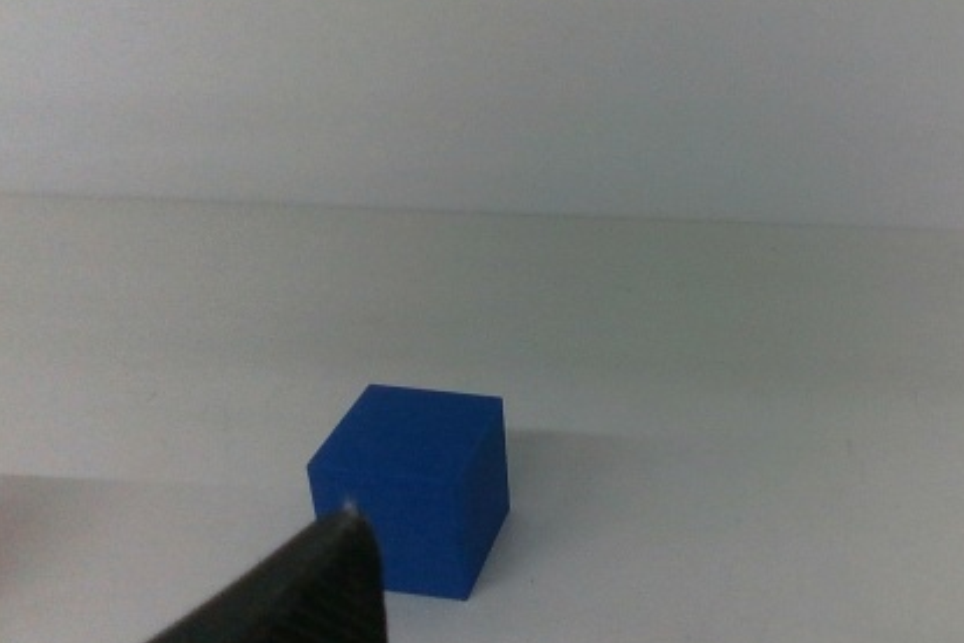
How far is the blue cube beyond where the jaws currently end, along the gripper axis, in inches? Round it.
8

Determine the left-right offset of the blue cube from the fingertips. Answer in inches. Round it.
left: 3

